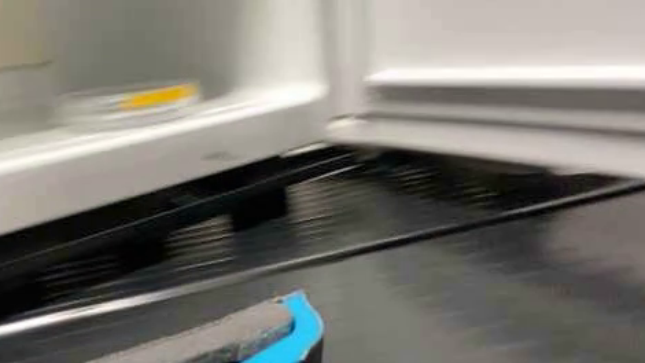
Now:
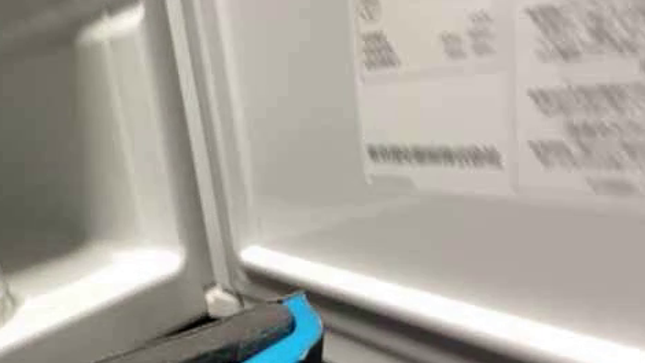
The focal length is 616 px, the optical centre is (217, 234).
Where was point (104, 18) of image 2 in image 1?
out of view
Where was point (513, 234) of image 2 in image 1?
[587, 6]
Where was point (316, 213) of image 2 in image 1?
[438, 29]
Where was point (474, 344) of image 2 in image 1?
[553, 89]
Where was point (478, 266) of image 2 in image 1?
[560, 37]
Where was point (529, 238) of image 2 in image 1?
[597, 7]
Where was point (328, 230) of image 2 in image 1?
[447, 40]
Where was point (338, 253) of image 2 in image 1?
[453, 57]
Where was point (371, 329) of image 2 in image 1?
[474, 107]
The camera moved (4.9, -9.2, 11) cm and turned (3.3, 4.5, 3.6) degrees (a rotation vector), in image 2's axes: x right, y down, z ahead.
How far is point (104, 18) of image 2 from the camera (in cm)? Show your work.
In image 1: out of view, so can't triangulate
Depth by eye ≈ 32.5 cm
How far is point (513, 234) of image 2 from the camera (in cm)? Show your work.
In image 1: (587, 6)
Lens distortion: small
With the camera's turn undone = (587, 6) rotated by (-3.3, -4.5, -3.6) degrees = (505, 34)
Disparity in y = 34 - 234 = -200 px
Pixels from centre = 34 - 234 = -200 px
Depth = (focal length × move down - pixels from centre × move ahead) / disparity = (616 × (-9.2) - (-200) × 11) / (-200) = (-5667.2 - (-2200)) / (-200) = -3467.2 / (-200) = 17.3 cm
